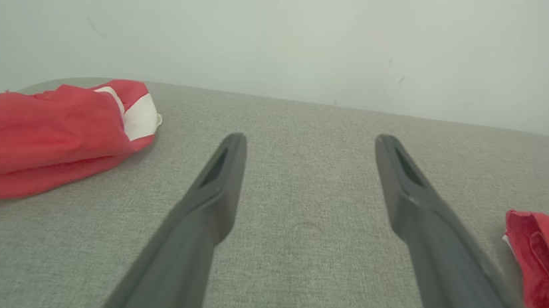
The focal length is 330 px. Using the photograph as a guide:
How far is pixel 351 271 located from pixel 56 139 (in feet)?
0.742

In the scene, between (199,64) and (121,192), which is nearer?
(121,192)

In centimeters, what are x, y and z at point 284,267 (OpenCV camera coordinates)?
(0.7, 7.4, 22.5)

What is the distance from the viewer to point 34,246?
22.3 centimetres

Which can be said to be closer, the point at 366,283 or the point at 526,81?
the point at 366,283

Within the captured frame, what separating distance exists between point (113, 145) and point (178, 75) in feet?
1.262

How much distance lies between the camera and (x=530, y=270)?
0.224 m

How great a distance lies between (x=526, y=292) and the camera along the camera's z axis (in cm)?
21.4

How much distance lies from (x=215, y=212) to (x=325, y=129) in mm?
307

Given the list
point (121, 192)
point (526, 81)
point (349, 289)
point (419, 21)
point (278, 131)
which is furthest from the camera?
point (526, 81)

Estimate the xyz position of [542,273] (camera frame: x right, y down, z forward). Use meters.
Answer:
(0.183, 0.083, 0.215)

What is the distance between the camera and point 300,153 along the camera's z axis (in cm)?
32.8

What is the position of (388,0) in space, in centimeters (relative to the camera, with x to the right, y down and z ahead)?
(19.7, -26.5, 52.2)

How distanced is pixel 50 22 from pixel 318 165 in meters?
0.561

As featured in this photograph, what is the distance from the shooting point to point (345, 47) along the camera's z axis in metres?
0.571

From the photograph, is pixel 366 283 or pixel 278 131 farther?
pixel 278 131

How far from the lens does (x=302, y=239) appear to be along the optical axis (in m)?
0.243

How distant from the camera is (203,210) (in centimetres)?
8.0

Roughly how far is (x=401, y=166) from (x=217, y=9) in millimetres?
535

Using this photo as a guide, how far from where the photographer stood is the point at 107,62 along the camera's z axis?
0.602 meters

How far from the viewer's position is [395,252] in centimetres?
24.2

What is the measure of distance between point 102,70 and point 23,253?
1.571 ft

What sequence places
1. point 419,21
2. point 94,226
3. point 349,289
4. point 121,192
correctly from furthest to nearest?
point 419,21, point 121,192, point 94,226, point 349,289
